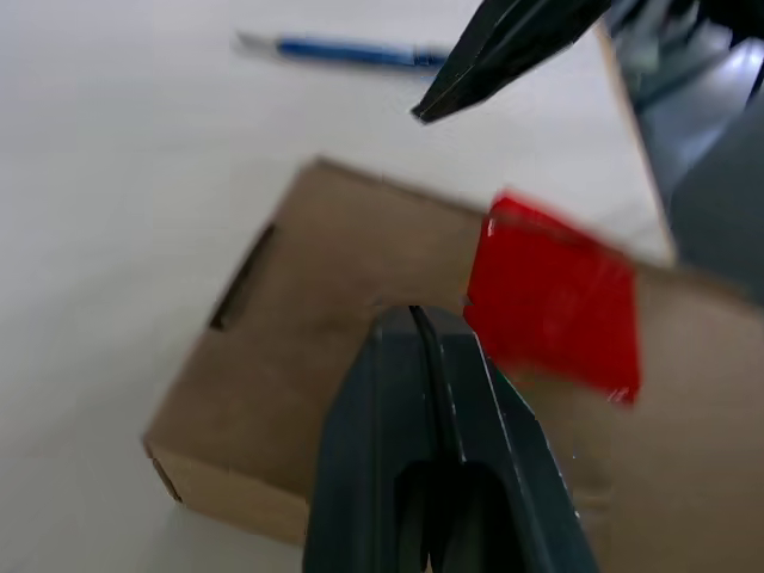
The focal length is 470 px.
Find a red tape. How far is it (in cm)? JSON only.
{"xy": [552, 299], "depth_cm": 10.6}
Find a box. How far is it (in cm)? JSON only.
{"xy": [346, 269], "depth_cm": 11.2}
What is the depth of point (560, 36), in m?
0.114
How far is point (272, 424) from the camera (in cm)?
8.2
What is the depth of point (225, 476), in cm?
8.0
